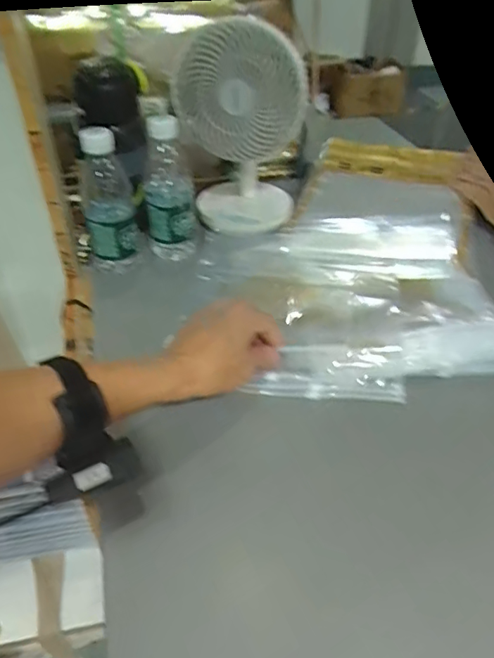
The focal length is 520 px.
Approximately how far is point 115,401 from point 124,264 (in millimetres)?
289

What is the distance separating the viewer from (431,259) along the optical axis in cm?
65.9

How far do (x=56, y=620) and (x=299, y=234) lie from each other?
0.61 meters

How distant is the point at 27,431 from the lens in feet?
1.18

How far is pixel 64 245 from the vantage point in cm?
63.7

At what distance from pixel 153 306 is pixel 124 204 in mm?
134

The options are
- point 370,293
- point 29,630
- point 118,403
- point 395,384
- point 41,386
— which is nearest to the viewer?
point 41,386

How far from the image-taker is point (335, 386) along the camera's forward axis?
512mm

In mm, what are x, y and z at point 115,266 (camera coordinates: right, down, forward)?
(-166, -79, 660)

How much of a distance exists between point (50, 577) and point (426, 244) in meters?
0.70

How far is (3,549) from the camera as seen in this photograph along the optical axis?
2.426ft

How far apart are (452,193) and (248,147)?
31.9 centimetres

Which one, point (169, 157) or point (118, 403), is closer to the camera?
point (118, 403)

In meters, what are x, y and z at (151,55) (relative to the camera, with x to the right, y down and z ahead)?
(-0.124, -0.357, 0.680)

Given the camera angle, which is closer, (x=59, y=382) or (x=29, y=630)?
(x=59, y=382)

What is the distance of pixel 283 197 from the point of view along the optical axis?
0.74m

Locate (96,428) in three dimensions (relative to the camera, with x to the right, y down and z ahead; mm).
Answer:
(-113, 75, 393)

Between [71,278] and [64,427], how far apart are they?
0.32 meters

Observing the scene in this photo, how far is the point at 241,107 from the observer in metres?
0.64

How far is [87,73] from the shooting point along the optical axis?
0.65 meters

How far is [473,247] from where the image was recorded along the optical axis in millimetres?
691

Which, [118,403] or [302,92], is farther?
[302,92]

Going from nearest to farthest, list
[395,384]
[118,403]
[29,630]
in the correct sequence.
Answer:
[118,403], [395,384], [29,630]
